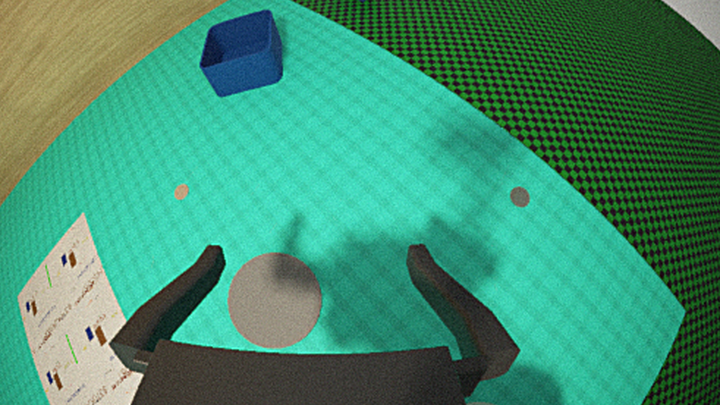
<question>What's the approach distance from the fingertips to the sheet of paper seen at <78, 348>? Give it in mm. Digits only.</question>
<answer>21</answer>
<question>State the gripper-frame displacement from the fingertips to the bin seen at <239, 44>. Give it in mm. Digits only. Use signs: + is right and up and forward.</question>
<answer>-127, 111, 343</answer>
<question>How much further along its pointing direction must the tool tip go to reach the level of the coin seen at <181, 191>? Give it in mm. Digits only.</question>
<answer>165</answer>
<question>What is the Euclidean distance from the gripper fingertips to the coaster seen at <274, 300>? Give it in mm. Digits only.</question>
<answer>124</answer>
<question>gap between jaw tips and the spot at <383, 131>? Give it in mm. Digits only.</question>
<answer>199</answer>
<question>In the tool frame, what is the left/right and up/down move toward the sheet of paper? Give it in mm. Digits only. Count right and up as positive.</question>
<answer>-294, -187</answer>
<question>Hey, is the spot at <192, 157> within 500 mm of your fingertips right now?</question>
<answer>Yes.</answer>
<question>how far sideways is the coin seen at <519, 197> from the tool tip
Give it in mm. Digits only. Positive means right.</question>
<answer>189</answer>
